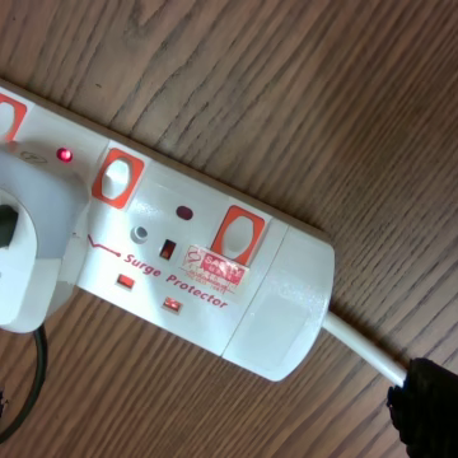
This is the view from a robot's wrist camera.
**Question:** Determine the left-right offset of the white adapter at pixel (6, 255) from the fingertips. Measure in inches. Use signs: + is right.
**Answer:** -3

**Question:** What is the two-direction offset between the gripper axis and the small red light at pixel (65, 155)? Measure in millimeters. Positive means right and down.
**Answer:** (-58, -27)

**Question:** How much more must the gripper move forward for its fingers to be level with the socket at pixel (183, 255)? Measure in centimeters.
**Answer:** 8

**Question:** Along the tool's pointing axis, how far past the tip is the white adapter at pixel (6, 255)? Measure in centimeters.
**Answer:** 6

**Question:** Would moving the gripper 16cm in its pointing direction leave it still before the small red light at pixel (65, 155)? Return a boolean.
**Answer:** false

